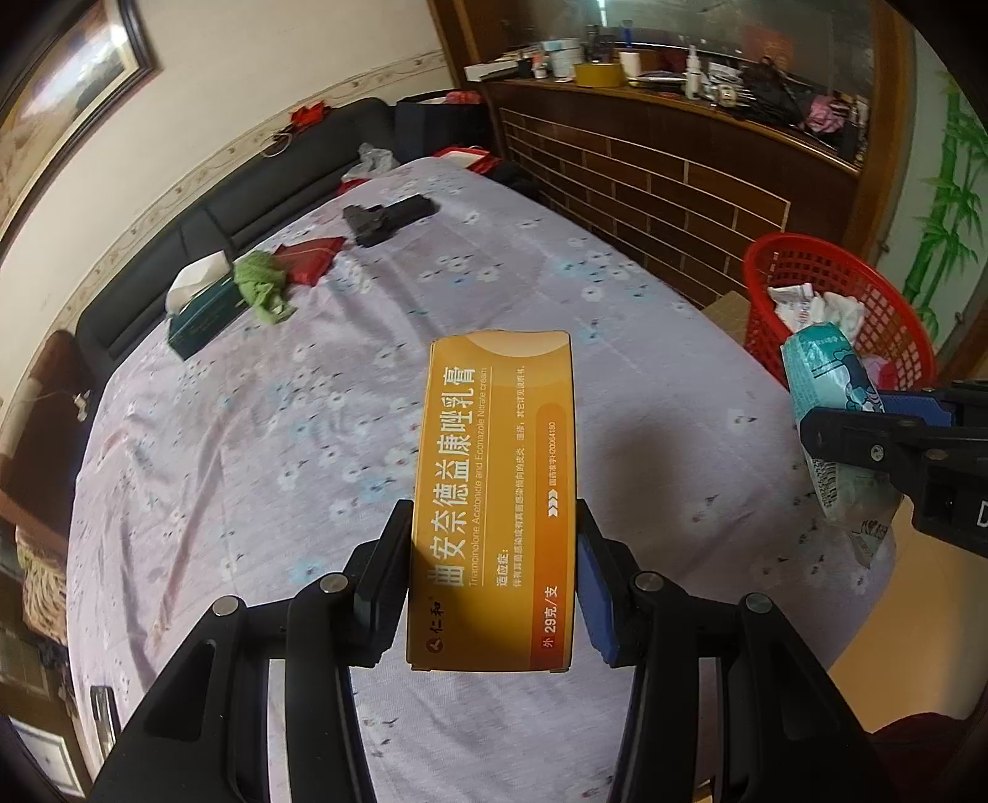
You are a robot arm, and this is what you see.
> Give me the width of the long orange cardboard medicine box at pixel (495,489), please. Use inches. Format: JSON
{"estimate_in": 1.7}
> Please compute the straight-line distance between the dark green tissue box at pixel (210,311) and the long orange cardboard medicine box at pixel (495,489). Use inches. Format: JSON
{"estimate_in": 20.3}
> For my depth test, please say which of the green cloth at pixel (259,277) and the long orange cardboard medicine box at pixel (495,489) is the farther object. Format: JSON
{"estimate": "green cloth"}
